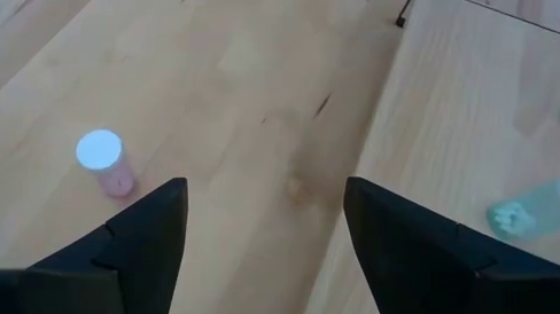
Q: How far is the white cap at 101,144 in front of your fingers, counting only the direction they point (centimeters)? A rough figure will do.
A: 11 centimeters.
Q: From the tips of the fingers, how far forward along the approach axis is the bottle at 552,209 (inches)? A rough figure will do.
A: 3 inches.
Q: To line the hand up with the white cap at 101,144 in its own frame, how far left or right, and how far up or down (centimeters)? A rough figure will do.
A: 9 centimeters to the left, 3 centimeters down.
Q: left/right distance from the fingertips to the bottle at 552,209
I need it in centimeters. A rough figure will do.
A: 15 centimeters to the right.
